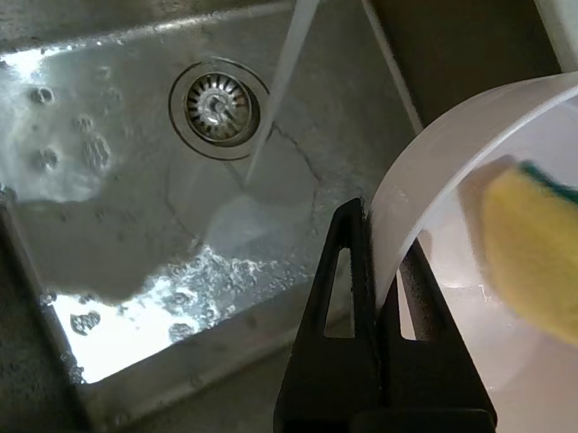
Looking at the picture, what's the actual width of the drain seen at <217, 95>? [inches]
4.1 inches.
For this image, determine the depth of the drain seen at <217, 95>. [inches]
18.6 inches.
